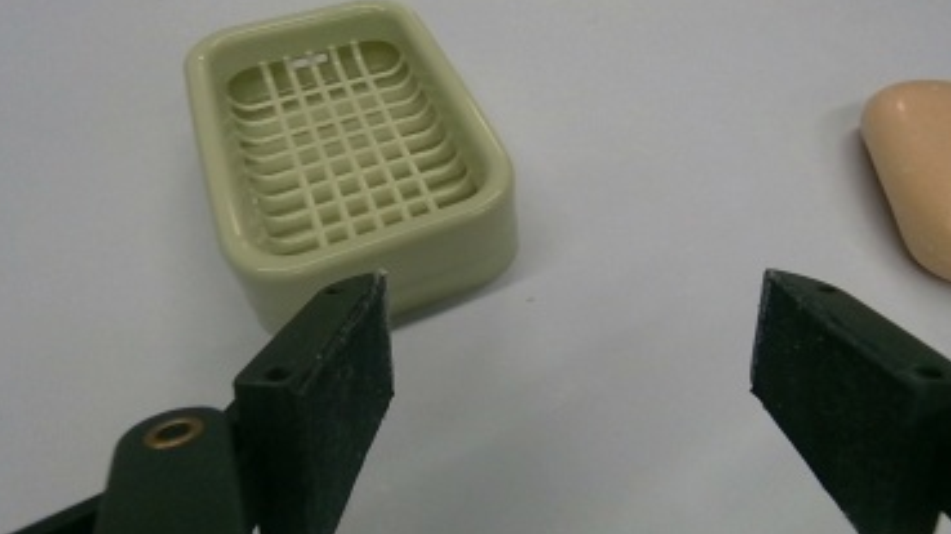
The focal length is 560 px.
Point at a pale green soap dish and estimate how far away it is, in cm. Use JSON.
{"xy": [356, 166], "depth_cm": 18.8}
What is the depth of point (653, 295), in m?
0.180
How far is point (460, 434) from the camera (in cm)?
15.3
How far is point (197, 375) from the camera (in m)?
0.162
